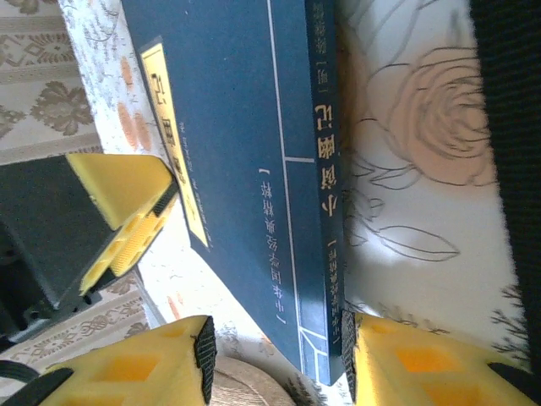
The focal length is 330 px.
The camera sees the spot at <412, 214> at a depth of 77mm.
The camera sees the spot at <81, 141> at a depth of 449mm.
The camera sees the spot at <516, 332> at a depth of 67mm.
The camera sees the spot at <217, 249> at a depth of 147mm.
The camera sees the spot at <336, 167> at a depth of 76mm.
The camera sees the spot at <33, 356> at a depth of 513mm.
